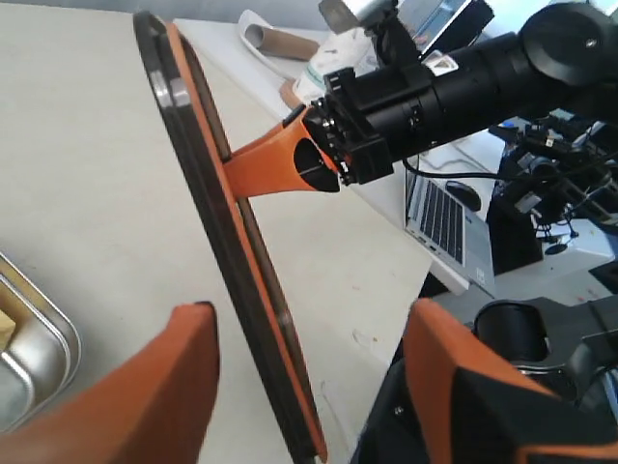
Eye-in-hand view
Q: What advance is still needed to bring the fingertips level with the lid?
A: 5.2 cm
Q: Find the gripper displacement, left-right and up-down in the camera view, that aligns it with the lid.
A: left 4.1 cm, up 5.2 cm
